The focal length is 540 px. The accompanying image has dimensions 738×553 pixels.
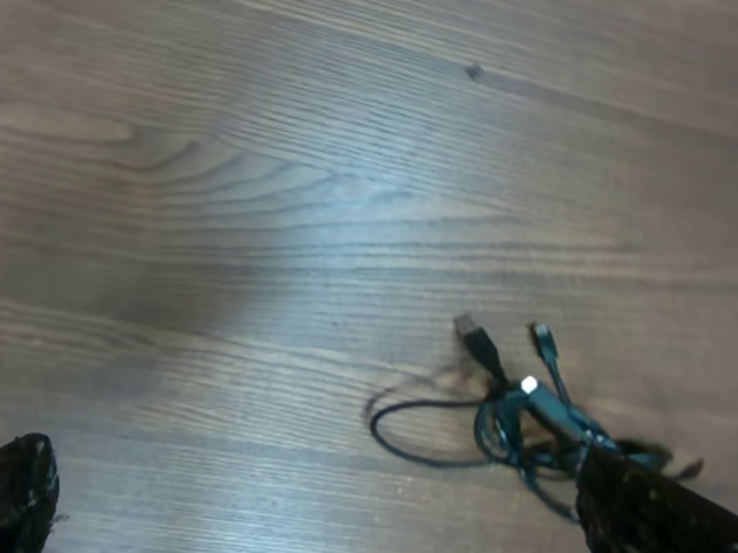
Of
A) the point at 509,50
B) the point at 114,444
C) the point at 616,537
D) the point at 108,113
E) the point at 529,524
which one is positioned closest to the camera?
the point at 616,537

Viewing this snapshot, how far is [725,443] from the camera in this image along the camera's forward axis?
0.463 meters

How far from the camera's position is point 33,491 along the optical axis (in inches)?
3.29

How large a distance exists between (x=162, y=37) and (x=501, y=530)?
427mm

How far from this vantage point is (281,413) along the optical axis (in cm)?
37.0

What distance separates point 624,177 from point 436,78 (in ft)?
0.528

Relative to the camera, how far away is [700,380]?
1.472 ft

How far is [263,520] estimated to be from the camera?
376mm

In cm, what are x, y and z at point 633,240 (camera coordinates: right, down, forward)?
(19.7, -2.7, 41.8)

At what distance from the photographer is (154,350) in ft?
1.128

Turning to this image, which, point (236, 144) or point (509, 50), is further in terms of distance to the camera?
point (509, 50)

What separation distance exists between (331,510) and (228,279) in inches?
7.25

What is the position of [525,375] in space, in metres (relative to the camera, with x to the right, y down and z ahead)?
(0.116, 0.074, 0.411)

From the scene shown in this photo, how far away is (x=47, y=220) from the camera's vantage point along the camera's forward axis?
1.046ft

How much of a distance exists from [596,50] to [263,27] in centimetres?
23.5

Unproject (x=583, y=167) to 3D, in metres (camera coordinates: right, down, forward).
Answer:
(0.154, -0.079, 0.401)

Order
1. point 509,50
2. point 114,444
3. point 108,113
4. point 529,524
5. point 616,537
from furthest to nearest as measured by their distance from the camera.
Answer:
point 529,524
point 509,50
point 114,444
point 108,113
point 616,537

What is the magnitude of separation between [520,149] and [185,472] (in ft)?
1.064

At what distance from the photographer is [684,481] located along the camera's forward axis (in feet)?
1.503

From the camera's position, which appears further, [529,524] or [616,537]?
[529,524]

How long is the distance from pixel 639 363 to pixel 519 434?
0.365 feet

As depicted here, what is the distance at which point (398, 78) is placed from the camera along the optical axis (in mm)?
360

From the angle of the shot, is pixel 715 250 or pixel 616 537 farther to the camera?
pixel 715 250
